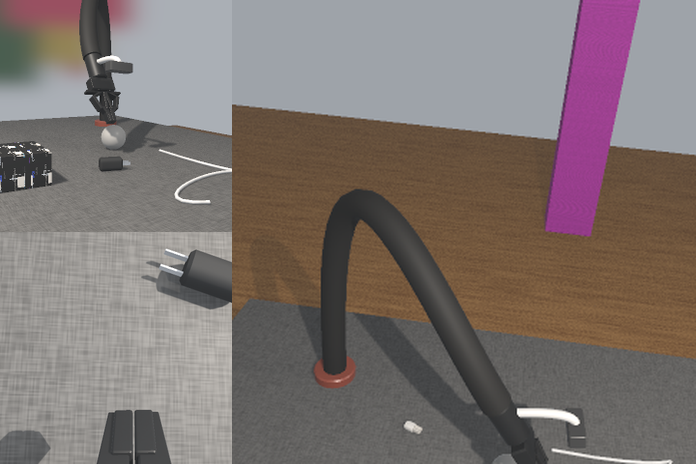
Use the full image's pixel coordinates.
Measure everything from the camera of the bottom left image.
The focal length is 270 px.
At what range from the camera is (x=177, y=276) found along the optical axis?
0.212m

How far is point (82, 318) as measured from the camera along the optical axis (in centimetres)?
20.8

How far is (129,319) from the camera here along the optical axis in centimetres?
20.8

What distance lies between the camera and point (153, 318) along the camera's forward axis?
8.20 inches

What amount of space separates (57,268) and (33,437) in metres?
0.128

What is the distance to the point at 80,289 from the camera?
21.1 centimetres

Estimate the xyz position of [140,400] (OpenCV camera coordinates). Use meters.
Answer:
(0.019, 0.039, 0.200)

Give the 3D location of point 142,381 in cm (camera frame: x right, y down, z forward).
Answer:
(2.0, 2.6, 20.2)

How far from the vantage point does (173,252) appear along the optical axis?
0.645ft

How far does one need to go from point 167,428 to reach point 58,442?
79 millimetres

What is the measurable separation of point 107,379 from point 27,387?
59mm

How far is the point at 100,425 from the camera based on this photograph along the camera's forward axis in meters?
0.198

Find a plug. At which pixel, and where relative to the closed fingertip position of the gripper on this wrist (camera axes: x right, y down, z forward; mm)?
(211, 275), offset (60, -85, 69)

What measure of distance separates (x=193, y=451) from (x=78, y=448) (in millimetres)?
84

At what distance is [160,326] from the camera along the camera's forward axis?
0.680ft
